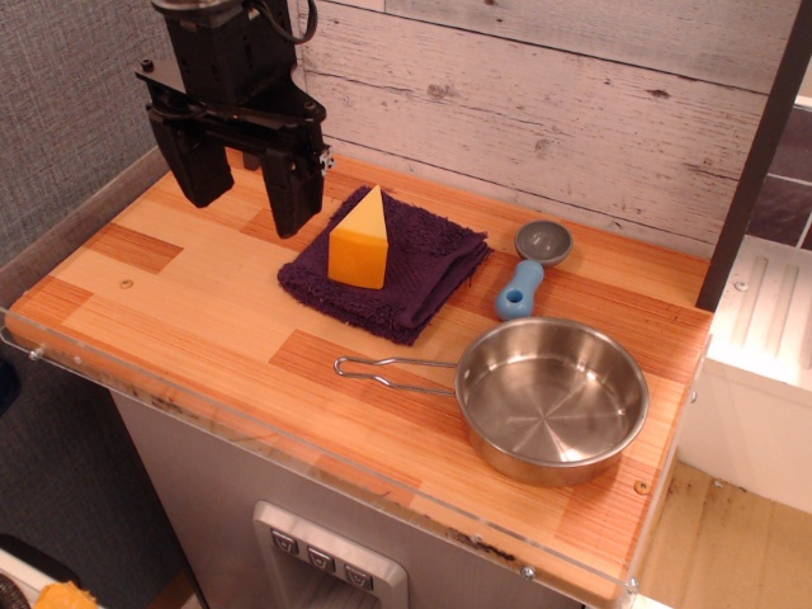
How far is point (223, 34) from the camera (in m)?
0.304
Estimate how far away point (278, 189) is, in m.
0.337
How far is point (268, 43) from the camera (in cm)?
32.9
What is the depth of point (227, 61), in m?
0.311
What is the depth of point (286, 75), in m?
0.340
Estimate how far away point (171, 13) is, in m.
0.293
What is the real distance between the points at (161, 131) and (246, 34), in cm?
6.8
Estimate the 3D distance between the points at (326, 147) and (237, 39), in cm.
5.5
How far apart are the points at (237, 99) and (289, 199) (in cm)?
4.7
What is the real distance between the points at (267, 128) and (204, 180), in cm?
5.6
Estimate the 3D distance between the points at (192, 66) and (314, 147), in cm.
6.0
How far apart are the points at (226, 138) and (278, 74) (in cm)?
3.7
